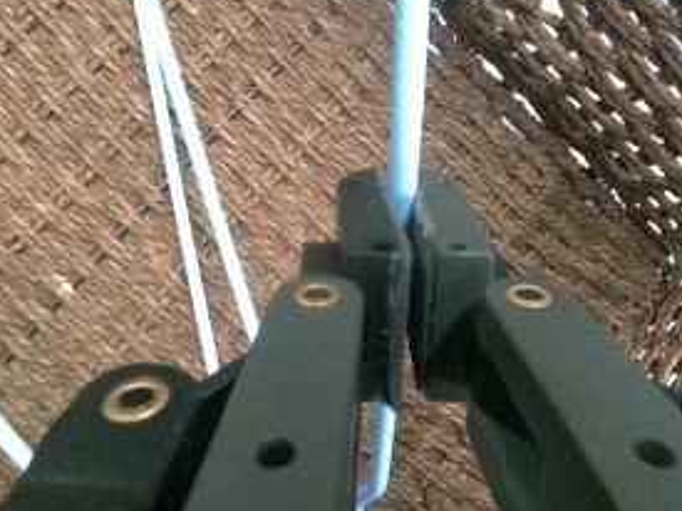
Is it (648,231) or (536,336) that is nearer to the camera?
(536,336)

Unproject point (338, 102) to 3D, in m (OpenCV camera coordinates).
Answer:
(-0.001, -0.060, 0.215)

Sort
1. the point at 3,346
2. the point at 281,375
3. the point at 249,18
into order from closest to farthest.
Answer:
the point at 281,375 < the point at 3,346 < the point at 249,18

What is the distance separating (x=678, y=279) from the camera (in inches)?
8.93

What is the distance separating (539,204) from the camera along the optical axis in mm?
230

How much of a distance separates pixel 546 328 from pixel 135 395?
5.3 cm

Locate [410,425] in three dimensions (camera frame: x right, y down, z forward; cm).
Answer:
(2.7, 6.7, 21.0)

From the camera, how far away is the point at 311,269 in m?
0.096

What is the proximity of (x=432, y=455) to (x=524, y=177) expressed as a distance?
0.121 m

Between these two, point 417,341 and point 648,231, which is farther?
point 648,231

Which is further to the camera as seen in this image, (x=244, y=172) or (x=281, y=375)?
(x=244, y=172)

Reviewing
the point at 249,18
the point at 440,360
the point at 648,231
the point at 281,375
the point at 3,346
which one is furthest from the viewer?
the point at 648,231

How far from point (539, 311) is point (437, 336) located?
0.061 feet

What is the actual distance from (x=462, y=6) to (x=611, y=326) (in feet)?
0.489

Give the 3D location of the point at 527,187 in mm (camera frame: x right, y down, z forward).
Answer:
(80, -29, 229)

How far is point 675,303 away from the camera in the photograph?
0.221 metres

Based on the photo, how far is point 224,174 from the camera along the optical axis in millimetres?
204

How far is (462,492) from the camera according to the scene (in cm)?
21.3

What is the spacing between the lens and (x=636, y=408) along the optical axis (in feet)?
0.190

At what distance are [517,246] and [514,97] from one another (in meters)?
0.063

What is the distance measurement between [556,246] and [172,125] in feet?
0.541

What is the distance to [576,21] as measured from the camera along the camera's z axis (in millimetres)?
175

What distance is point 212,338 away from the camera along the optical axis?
7.77 inches
